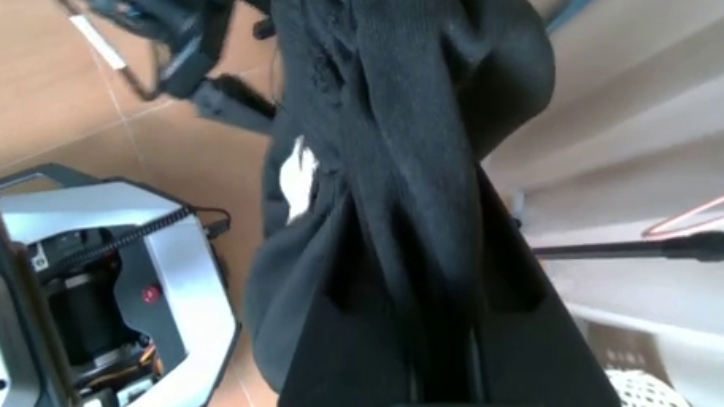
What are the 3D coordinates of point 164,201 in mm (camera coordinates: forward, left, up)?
(969, 370, 6)

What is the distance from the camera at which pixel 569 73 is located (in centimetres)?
92.0

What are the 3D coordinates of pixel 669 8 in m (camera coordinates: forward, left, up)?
(0.662, -0.419, 0.264)

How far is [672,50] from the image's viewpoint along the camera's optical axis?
71.8 centimetres

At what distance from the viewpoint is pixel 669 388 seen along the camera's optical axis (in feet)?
3.519

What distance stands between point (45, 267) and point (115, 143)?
35.7 cm

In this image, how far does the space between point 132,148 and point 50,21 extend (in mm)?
361

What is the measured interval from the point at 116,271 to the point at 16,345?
2.086 feet

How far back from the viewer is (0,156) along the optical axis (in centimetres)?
114.0

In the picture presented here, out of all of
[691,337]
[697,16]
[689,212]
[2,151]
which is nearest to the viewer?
[697,16]

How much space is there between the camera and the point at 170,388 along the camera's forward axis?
3.160 feet

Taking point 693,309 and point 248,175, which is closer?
point 693,309

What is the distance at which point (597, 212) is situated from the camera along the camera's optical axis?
1016mm

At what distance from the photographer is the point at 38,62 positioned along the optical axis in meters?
1.180

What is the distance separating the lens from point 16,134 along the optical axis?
1152 mm

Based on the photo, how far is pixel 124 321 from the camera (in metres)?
0.958

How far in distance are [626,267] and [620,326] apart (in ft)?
0.607

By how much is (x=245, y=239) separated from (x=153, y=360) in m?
0.344

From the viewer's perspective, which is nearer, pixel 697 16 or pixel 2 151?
pixel 697 16

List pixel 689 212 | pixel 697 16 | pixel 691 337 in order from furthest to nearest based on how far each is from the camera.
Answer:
pixel 691 337 > pixel 689 212 > pixel 697 16

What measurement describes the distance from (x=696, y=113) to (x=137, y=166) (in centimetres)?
112.6

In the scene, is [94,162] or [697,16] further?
[94,162]

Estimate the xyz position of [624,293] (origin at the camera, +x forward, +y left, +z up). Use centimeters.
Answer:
(109.1, -56.7, -19.3)
